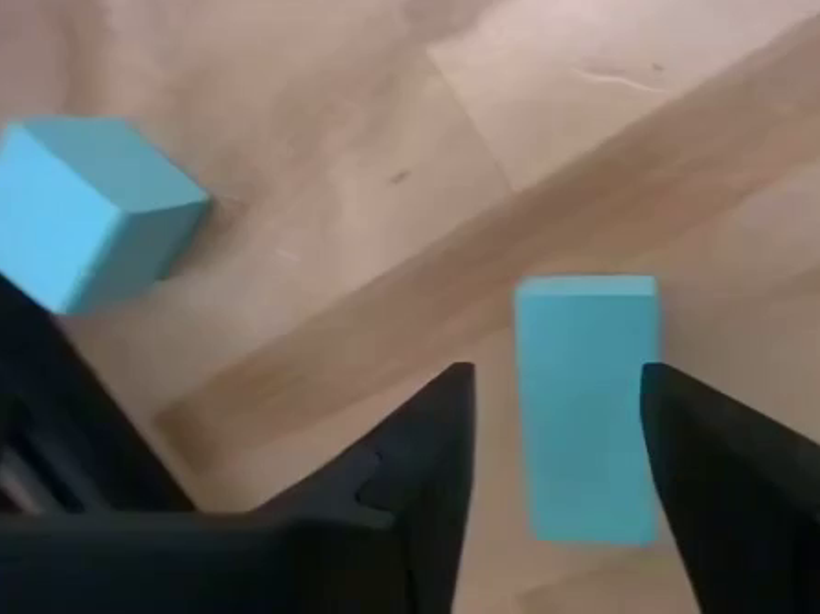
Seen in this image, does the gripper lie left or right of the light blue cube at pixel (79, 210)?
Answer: Right
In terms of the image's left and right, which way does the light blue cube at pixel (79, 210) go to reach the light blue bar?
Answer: Right
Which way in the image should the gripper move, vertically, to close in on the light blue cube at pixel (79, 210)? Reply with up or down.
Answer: Up
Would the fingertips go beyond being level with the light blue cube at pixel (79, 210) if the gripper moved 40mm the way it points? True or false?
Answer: True
